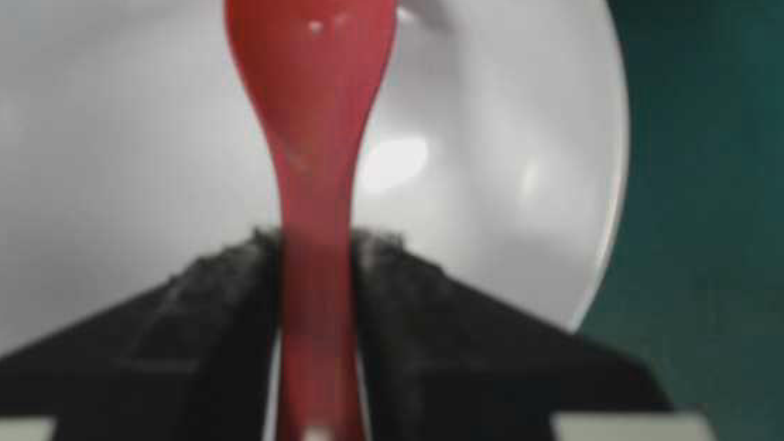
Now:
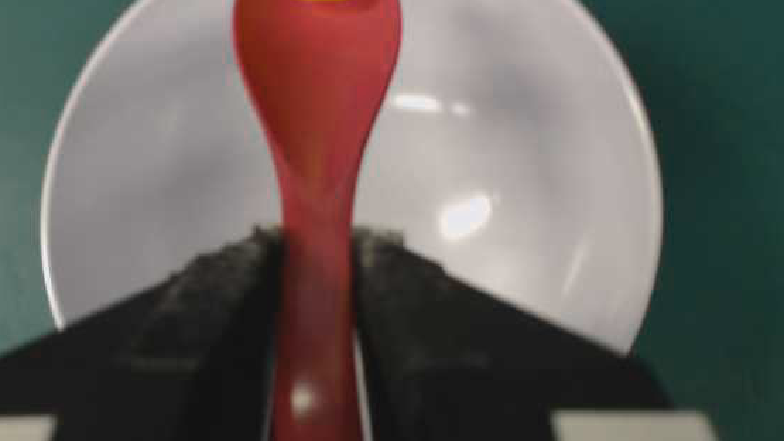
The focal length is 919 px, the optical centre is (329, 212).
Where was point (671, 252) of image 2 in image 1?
[640, 164]
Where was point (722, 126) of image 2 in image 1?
[723, 13]
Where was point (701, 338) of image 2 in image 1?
[659, 262]
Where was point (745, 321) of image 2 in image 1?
[710, 246]
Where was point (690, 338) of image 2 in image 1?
[647, 262]
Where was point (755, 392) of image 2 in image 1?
[708, 322]
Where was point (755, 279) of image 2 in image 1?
[729, 199]
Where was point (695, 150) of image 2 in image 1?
[686, 42]
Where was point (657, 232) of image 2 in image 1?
[617, 219]
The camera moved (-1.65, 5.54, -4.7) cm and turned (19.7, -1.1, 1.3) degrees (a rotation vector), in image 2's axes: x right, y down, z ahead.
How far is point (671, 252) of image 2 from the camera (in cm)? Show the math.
Match in image 1: (640, 164)
Lens distortion: small
Corrected for the turn = (640, 164) rotated by (-19.7, 1.1, -1.3) degrees = (676, 481)
Shift in y = 481 - 252 = 229 px
Pixels from centre = 481 - 212 = 269 px
Depth = (focal length * move down - pixels from centre * move ahead) / shift = (919 * 5.54 - 269 * (-4.7)) / 229 = (5091.26 - (-1264.3)) / 229 = 6355.56 / 229 = 27.8 cm
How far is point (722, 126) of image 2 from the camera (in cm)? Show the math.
Match in image 1: (723, 13)
Lens distortion: small
Corrected for the turn = (723, 13) rotated by (-19.7, 1.1, -1.3) degrees = (737, 323)
Shift in y = 323 - 126 = 197 px
Pixels from centre = 323 - 212 = 111 px
Depth = (focal length * move down - pixels from centre * move ahead) / shift = (919 * 5.54 - 111 * (-4.7)) / 197 = (5091.26 - (-521.7)) / 197 = 5612.96 / 197 = 28.5 cm
